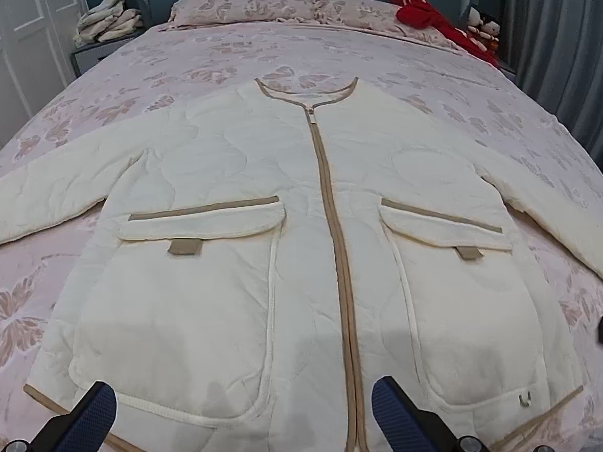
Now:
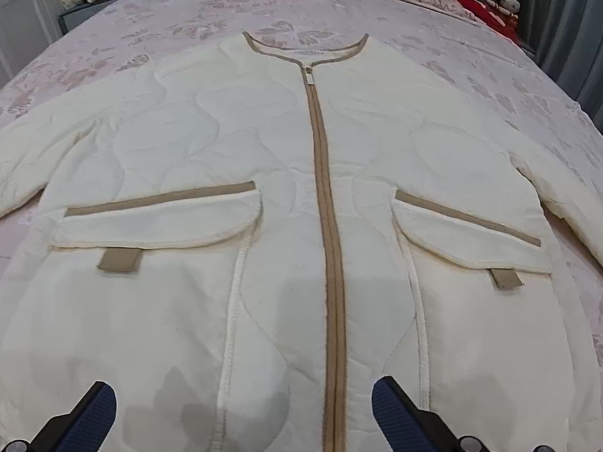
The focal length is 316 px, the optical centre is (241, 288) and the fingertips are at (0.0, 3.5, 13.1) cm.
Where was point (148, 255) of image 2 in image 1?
[207, 243]
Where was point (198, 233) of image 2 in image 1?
[242, 228]
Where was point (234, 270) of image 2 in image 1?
[270, 252]
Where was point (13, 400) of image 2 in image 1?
[96, 349]
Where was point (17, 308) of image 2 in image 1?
[95, 284]
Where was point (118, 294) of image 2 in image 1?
[186, 269]
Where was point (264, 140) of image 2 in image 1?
[281, 166]
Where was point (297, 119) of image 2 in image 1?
[303, 150]
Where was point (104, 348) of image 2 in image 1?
[177, 308]
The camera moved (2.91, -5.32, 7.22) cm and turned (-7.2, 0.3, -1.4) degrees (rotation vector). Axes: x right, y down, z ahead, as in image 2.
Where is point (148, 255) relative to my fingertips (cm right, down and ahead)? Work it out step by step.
Same point in image 1: (207, 243)
Lens distortion: small
Corrected for the turn = (207, 243) rotated by (7.2, -0.3, 1.4) degrees = (206, 201)
Shift in x = 206 - 148 = 58 px
Pixels from centre = 206 - 241 = -35 px
Depth = (focal length · move right - pixels from centre · move ahead) / shift = (316 · 2.91 - (-35) · 7.22) / 58 = (919.56 - (-252.7)) / 58 = 1172.26 / 58 = 20.2 cm
Right of the camera ≈ -6.1 cm
Down from the camera ≈ -2.2 cm
From the fingertips = (right, down, depth) - fingertips = (-6.1, -2.2, 20.2) - (0.0, 3.5, 13.1) = (-6.1, -5.7, 7.1) cm
Is that point where the fingertips would close? no
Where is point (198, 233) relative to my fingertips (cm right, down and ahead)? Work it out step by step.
Same point in image 1: (242, 228)
Lens distortion: small
Corrected for the turn = (242, 228) rotated by (7.2, -0.3, 1.4) degrees = (242, 186)
Shift in y = 186 - 233 = -47 px
Pixels from centre = 186 - 288 = -102 px
Depth = (focal length · move down - pixels from centre · move ahead) / shift = (316 · (-5.32) - (-102) · 7.22) / (-47) = (-1681.12 - (-736.44)) / (-47) = -944.68 / (-47) = 20.1 cm
Right of the camera = (x - centre x) · depth / focal length = (198 - 241) · 20.1 / 316 = -2.7 cm
Down from the camera = (y - centre y) · depth / focal length = (233 - 288) · 20.1 / 316 = -3.5 cm
From the fingertips = (right, down, depth) - fingertips = (-2.7, -3.5, 20.1) - (0.0, 3.5, 13.1) = (-2.7, -7.0, 7.0) cm
Is that point where the fingertips would close? no
